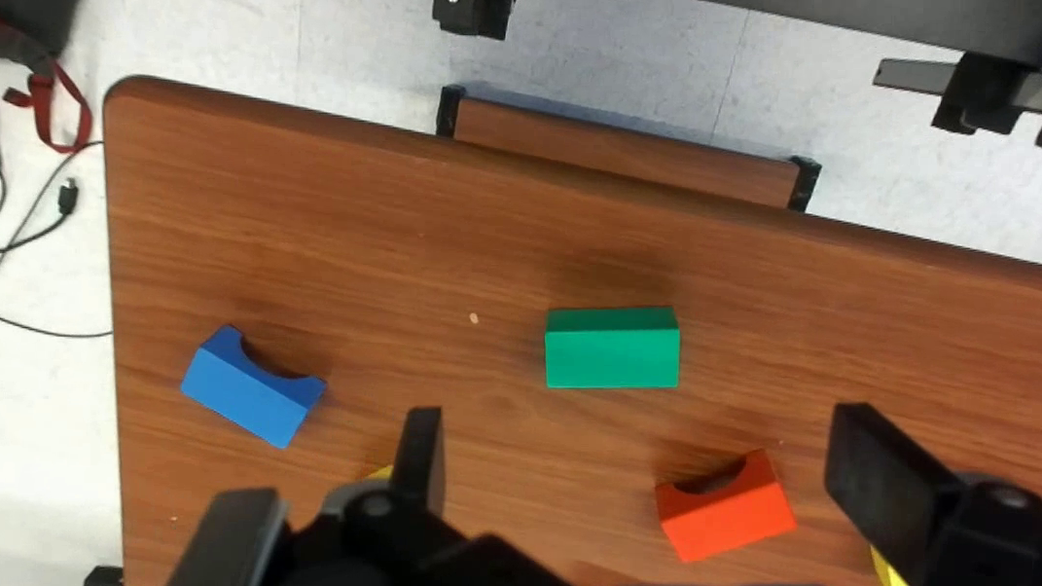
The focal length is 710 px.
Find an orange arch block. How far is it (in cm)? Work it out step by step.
Location: (728, 512)
Opposite edges: (662, 529), (783, 486)
Span in the image = √((783 − 662)² + (529 − 486)²) = 128 px
Real span ≈ 6.1 cm
Depth = focal length × real span ÷ span in the image = 710 × 6.1 ÷ 128 = 33.8 cm
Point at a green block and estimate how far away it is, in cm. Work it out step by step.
Location: (613, 347)
Opposite edges: (545, 347), (680, 347)
Span in the image = 680 − 545 = 135 px
Real span ≈ 6.0 cm
Depth = focal length × real span ÷ span in the image = 710 × 6.0 ÷ 135 = 31.6 cm
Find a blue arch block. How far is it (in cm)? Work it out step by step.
Location: (245, 392)
Opposite edges: (196, 353), (304, 418)
Span in the image = √((304 − 196)² + (418 − 353)²) = 126 px
Real span ≈ 6.1 cm
Depth = focal length × real span ÷ span in the image = 710 × 6.1 ÷ 126 = 34.4 cm
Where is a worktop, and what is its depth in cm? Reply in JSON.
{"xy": [335, 223], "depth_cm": 34.7}
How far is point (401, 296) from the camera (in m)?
0.357
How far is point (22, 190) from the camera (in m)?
1.164
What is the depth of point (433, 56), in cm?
103.6
